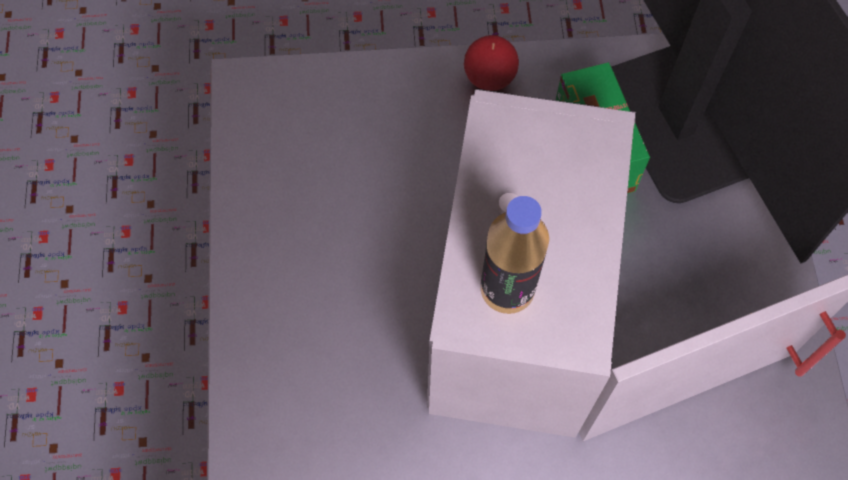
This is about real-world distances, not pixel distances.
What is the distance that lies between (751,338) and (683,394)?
161mm

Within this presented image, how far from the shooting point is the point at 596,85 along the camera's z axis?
1.358 m

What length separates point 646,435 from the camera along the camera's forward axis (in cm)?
127.1

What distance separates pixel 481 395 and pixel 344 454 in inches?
7.66

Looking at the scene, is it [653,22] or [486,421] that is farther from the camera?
[653,22]

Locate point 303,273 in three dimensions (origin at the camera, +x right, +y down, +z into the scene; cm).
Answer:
(-15.1, 4.2, 135.2)

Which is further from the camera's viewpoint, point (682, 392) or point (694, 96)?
point (694, 96)

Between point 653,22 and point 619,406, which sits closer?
point 619,406

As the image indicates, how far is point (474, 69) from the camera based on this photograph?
1417 millimetres

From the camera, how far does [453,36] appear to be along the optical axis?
2.392 metres

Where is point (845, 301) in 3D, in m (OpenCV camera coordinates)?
(0.447, 0.065, 1.140)

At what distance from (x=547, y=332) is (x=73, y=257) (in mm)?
1379

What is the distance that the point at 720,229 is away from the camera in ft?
4.534

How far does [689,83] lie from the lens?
1.331m

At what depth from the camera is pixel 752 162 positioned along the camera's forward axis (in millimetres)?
1305

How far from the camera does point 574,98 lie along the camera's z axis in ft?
4.429

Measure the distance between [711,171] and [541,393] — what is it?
44.8 cm
